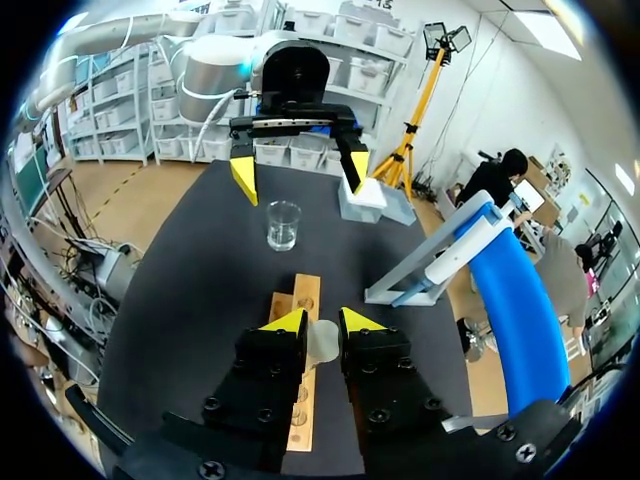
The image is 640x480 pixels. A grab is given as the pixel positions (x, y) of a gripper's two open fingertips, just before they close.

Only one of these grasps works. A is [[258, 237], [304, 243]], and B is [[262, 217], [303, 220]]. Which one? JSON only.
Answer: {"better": "B", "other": "slips"}

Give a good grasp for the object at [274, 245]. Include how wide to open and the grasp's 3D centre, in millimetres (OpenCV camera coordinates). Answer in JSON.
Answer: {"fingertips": [[261, 223], [303, 227]], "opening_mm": 86, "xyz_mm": [-83, -17, 413]}

